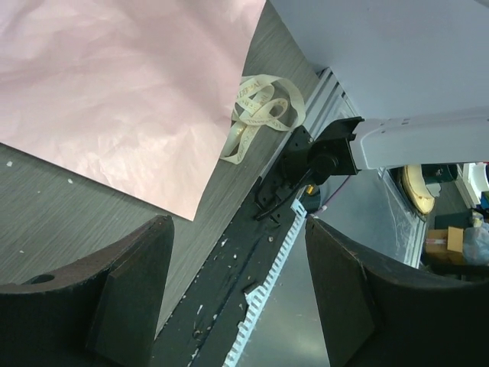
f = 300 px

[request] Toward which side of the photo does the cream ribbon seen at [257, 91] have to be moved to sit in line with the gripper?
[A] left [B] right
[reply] [A] left
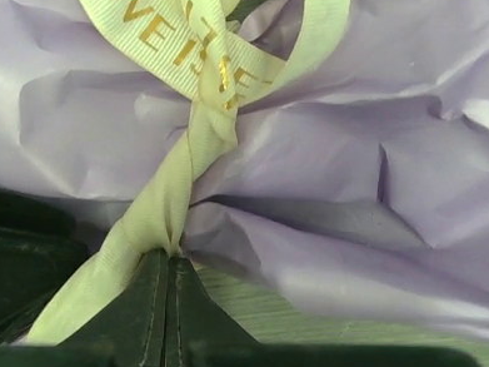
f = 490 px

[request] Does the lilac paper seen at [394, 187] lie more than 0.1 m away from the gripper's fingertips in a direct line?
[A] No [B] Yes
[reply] [A] No
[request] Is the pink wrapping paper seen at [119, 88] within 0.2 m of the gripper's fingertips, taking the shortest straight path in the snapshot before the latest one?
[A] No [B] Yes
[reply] [A] No
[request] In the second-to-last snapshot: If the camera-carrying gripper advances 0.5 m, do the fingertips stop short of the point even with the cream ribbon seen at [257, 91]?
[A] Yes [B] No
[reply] [B] No
